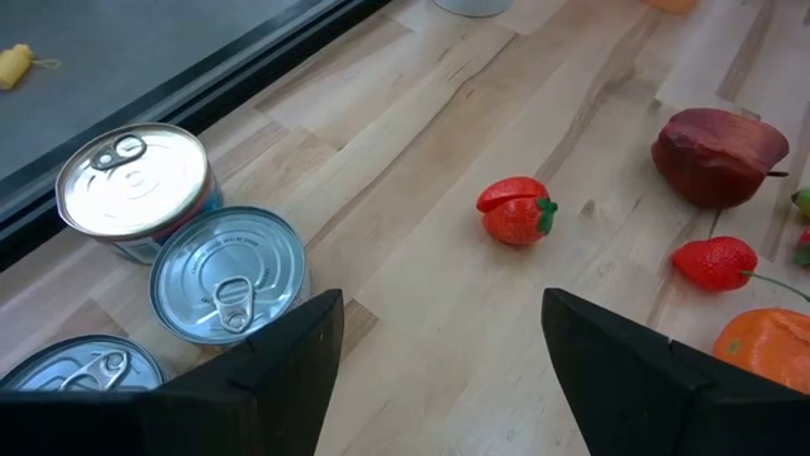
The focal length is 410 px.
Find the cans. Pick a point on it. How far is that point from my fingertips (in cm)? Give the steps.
Where the fingertips would meet: at (446, 303), depth ≈ 11.0 cm
Cans: at (228, 271), depth ≈ 23.2 cm
Ahead = object depth − fingertip depth = 23.2 − 11.0 = 12.2 cm
Right of the fingertips ≈ -11.2 cm
Down from the fingertips ≈ 0.3 cm
Total distance = √(ahead² + right² + down²) = √(12.2² + (-11.2)² + 0.3²) = 16.6 cm
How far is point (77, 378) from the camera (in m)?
0.200
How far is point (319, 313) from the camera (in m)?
0.087
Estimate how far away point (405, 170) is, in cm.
31.5
